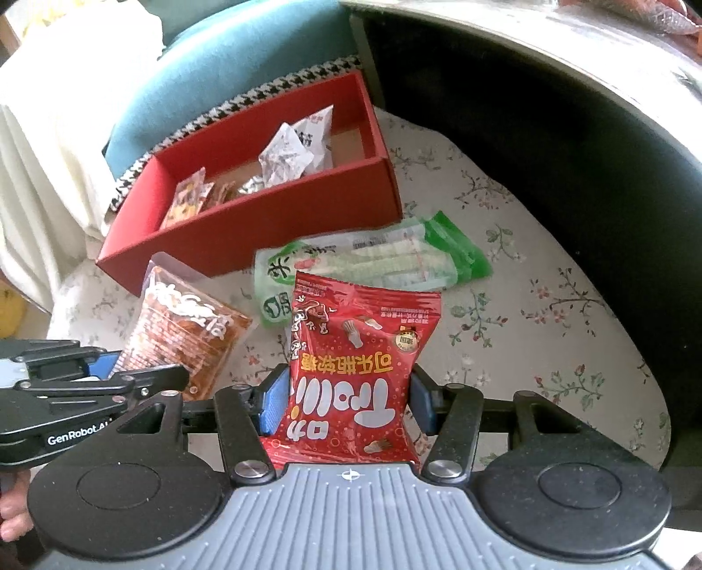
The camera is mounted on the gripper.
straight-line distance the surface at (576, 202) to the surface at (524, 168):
0.054 m
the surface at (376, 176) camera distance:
0.200 m
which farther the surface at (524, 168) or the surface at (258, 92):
The surface at (258, 92)
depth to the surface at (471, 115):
0.232 m
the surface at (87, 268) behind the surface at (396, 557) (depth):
0.345 m
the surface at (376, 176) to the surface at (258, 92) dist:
0.254 m
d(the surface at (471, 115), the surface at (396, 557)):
0.291 m
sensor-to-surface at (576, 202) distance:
0.169 m
